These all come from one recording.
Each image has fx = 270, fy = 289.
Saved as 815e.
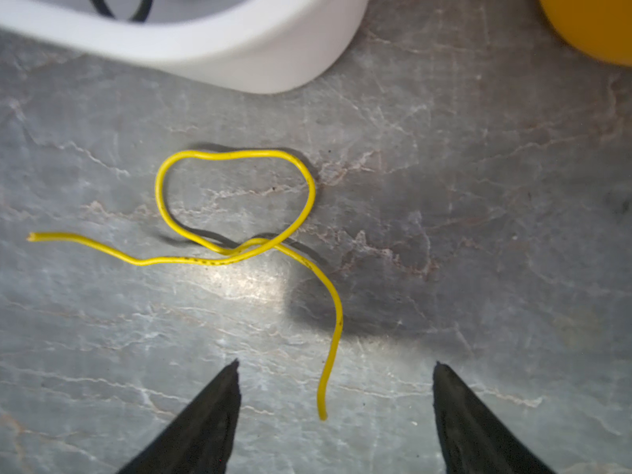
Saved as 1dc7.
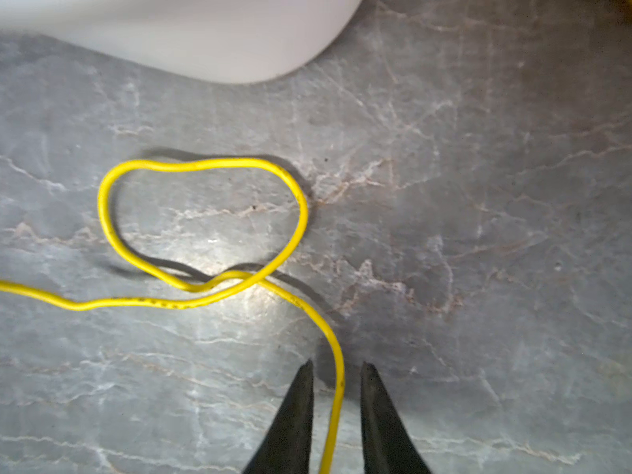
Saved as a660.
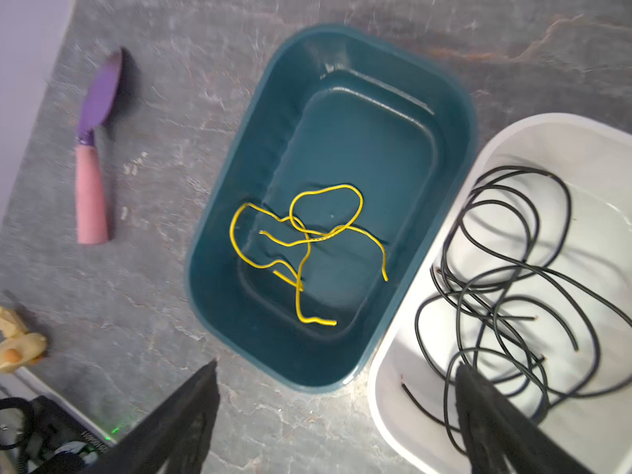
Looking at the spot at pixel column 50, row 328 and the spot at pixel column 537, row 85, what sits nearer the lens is the spot at pixel column 537, row 85.
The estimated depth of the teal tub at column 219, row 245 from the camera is 0.253m.
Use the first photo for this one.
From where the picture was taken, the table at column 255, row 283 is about 0.129m away.
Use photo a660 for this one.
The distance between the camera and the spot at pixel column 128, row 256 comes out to 0.330m.
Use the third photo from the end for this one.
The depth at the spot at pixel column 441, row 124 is 0.104m.
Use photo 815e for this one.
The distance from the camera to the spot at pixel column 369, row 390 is 0.131m.
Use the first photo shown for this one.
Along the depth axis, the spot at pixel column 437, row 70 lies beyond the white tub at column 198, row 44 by 0.051m.
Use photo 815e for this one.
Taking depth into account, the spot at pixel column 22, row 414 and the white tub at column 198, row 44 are 0.222m apart.
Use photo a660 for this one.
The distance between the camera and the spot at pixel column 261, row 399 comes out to 0.294m.
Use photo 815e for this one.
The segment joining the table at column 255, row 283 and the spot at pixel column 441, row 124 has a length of 0.105m.
